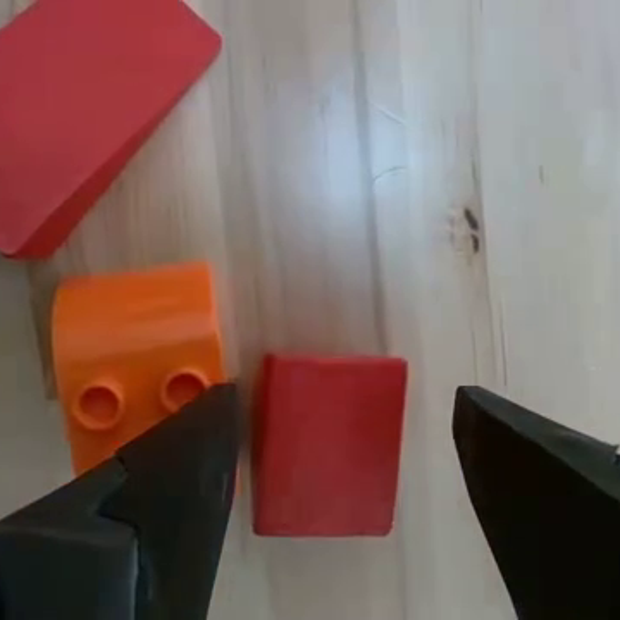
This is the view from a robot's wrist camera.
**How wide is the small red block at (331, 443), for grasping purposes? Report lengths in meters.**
Somewhere near 0.029 m.

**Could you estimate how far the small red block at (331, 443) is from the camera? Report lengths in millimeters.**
109 mm or so.

